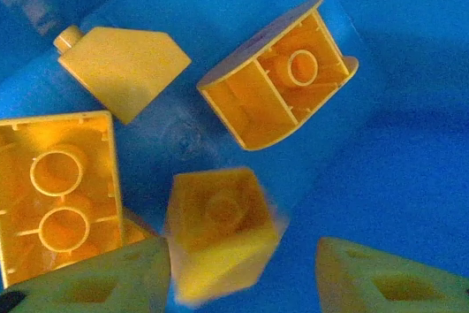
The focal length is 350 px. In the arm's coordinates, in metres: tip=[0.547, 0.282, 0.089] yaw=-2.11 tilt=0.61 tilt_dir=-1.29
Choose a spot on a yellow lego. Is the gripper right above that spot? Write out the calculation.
Yellow lego: at (124, 66)
Where the gripper would land: (176, 200)
Error right in the picture ≈ -0.025 m
Error up in the picture ≈ 0.054 m
Picture right, in the arm's axes = (cos(yaw), sin(yaw)) = (cos(-2.11), sin(-2.11)) = (-0.513, -0.858)
Picture up, in the arm's axes = (-sin(yaw), cos(yaw)) = (0.858, -0.513)
Move = error right × picture right + error up × picture up = -0.025 × (-0.513, -0.858) + 0.054 × (0.858, -0.513) = (0.059, -0.006) m
Goal = tip + move = (0.547, 0.282) + (0.059, -0.006) = (0.606, 0.276) m
Length of the move = √(0.059² + (-0.006)²) = 0.059 m
Lined up (within 0.02 m)? 0.059 ≥ 0.02, so no
